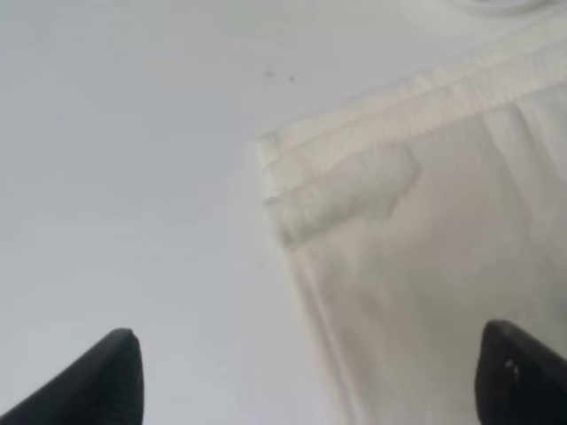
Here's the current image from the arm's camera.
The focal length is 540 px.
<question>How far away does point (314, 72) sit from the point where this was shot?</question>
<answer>8.4 in.</answer>
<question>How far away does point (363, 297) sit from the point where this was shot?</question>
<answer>7.6 in.</answer>
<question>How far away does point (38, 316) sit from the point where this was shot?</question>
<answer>8.7 in.</answer>
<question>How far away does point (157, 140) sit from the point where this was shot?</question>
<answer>8.8 in.</answer>
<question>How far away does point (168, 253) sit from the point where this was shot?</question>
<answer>8.4 in.</answer>
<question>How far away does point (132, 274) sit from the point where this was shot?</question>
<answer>8.5 in.</answer>
